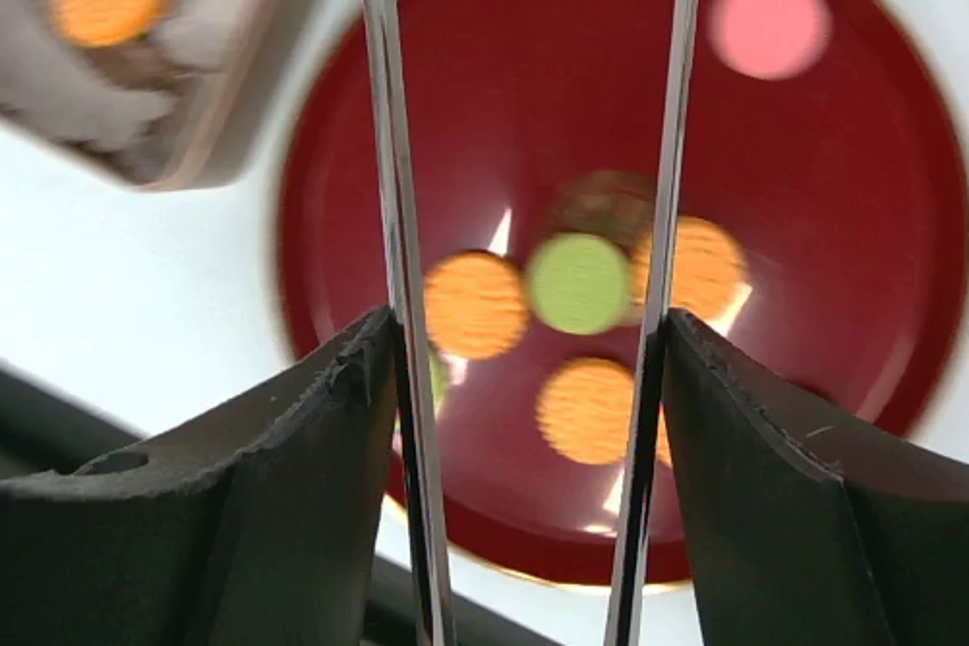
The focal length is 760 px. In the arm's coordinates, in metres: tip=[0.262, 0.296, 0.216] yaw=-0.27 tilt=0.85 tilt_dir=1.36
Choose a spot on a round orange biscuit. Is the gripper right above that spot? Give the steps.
Round orange biscuit: at (472, 294)
Where the gripper would land: (565, 260)
Error right in the image ≈ -0.040 m
Error up in the image ≈ -0.015 m
Image right, in the arm's axes = (cos(yaw), sin(yaw)) = (cos(-0.27), sin(-0.27)) = (0.964, -0.267)
Image up, in the arm's axes = (-sin(yaw), cos(yaw)) = (0.267, 0.964)
Move = error right * image right + error up * image up = -0.040 * (0.964, -0.267) + (-0.015) * (0.267, 0.964) = (-0.043, -0.004) m
Target = tip + move = (0.262, 0.296) + (-0.043, -0.004) = (0.219, 0.292) m
Distance to move = sqrt((-0.043)^2 + (-0.004)^2) = 0.043 m
Lined up (within 0.02 m)? 0.043 >= 0.02, so no
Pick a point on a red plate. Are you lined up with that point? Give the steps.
Red plate: at (536, 18)
Where the gripper would land: (565, 260)
Error right in the image ≈ -0.012 m
Error up in the image ≈ 0.107 m
Image right, in the arm's axes = (cos(yaw), sin(yaw)) = (cos(-0.27), sin(-0.27)) = (0.964, -0.267)
Image up, in the arm's axes = (-sin(yaw), cos(yaw)) = (0.267, 0.964)
Move = error right * image right + error up * image up = -0.012 * (0.964, -0.267) + 0.107 * (0.267, 0.964) = (0.017, 0.106) m
Target = tip + move = (0.262, 0.296) + (0.017, 0.106) = (0.279, 0.402) m
Distance to move = sqrt(0.017^2 + 0.106^2) = 0.107 m
Lined up (within 0.02 m)? 0.107 >= 0.02, so no
